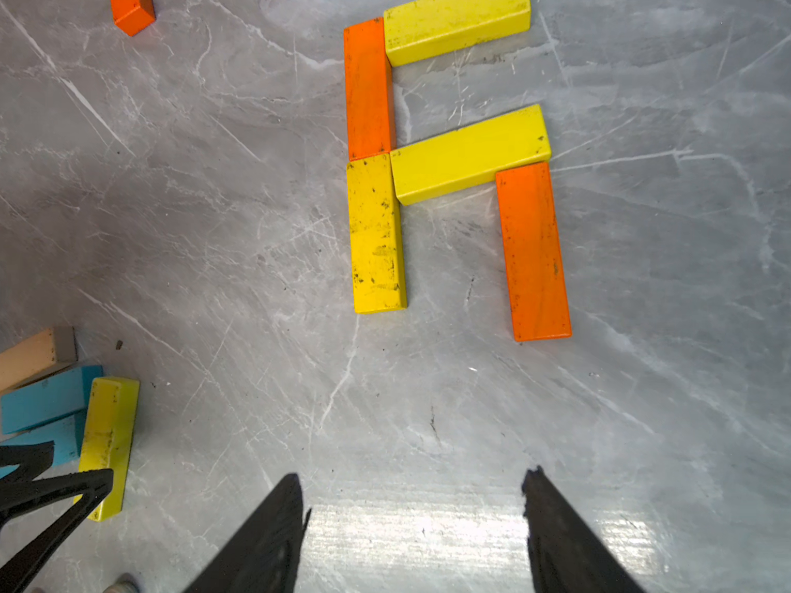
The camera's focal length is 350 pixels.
How deep is the top yellow bar seen at <456, 26> relative to the fingertips, in the gripper's pointing direction (inches)? Just the number. 7.7
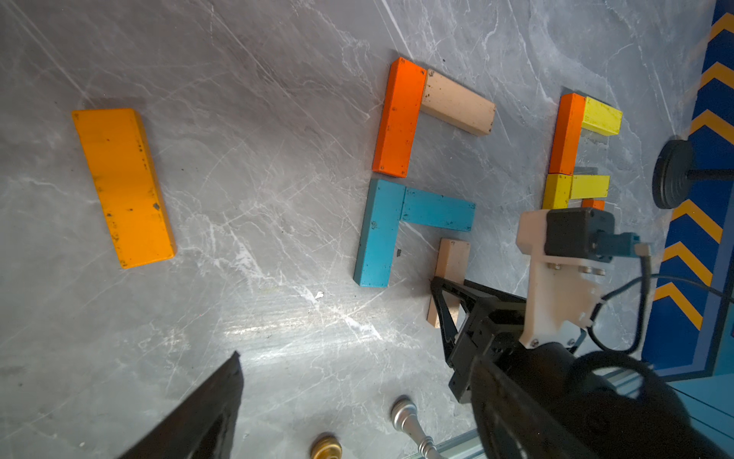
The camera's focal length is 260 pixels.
How deep is the top tan plank seen at <457, 105> relative to the fingertips, in the gripper's pointing direction (inches)? Just the number. 7.9
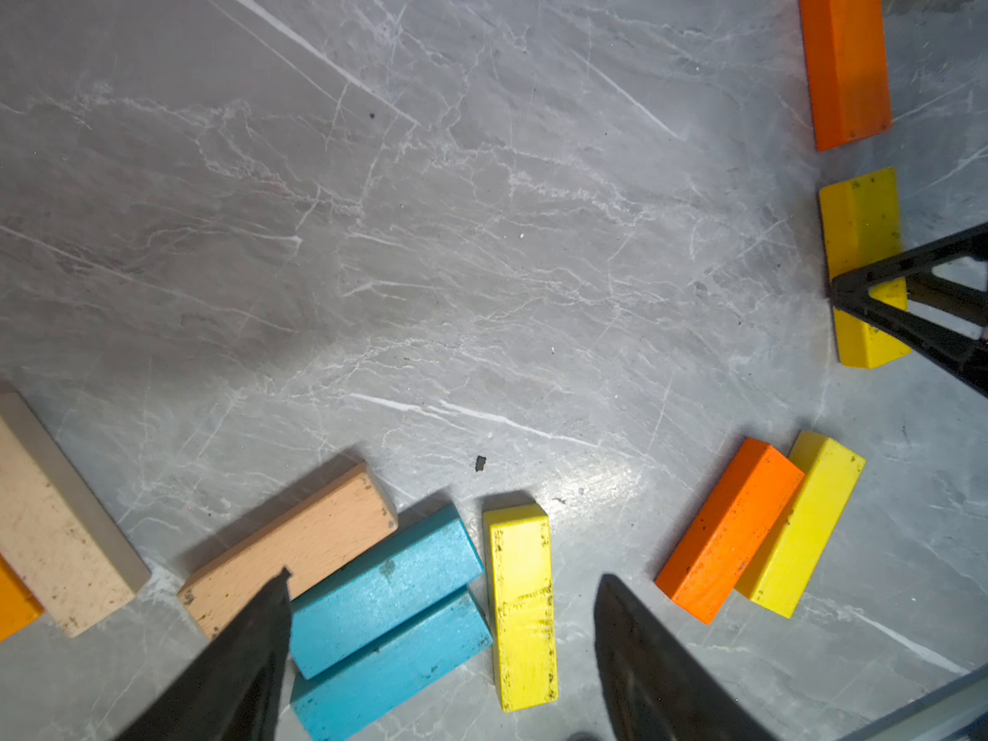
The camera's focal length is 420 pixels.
How deep is the yellow block seen at <520, 603> relative to the fingertips, in the gripper's pointing direction (inches)? Just the number. 2.5
